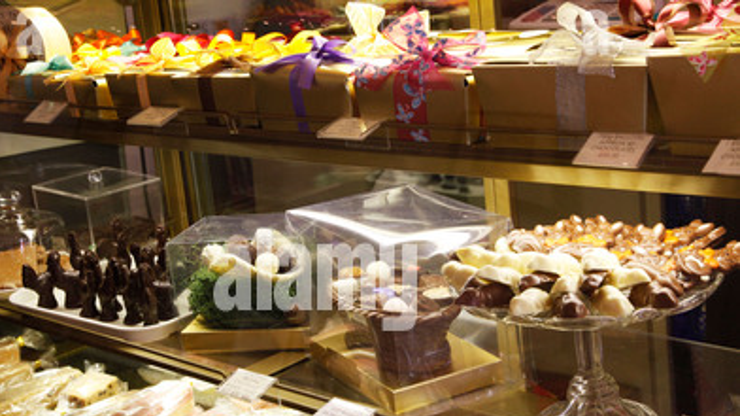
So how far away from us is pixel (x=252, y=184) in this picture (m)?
2.482 metres.
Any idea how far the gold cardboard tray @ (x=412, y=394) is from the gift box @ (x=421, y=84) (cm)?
39.2 centimetres.
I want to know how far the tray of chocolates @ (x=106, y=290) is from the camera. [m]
2.257 metres.
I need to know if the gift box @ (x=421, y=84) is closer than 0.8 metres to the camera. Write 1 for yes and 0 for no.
0
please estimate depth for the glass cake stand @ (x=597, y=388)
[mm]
1776 millimetres.
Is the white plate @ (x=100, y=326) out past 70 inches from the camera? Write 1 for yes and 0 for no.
1
